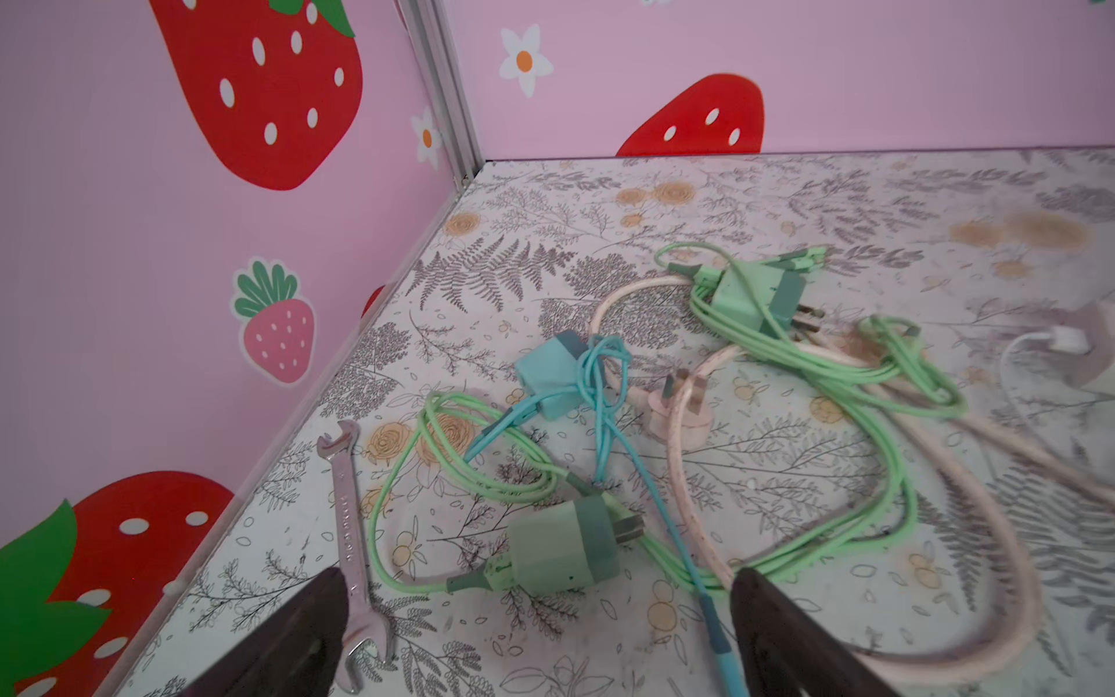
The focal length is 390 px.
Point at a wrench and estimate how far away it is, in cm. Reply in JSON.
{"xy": [353, 543], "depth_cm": 22.2}
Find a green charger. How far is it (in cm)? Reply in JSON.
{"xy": [558, 558], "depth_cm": 16.7}
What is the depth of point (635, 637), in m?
0.178
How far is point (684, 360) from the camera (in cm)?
26.6
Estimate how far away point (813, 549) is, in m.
0.182
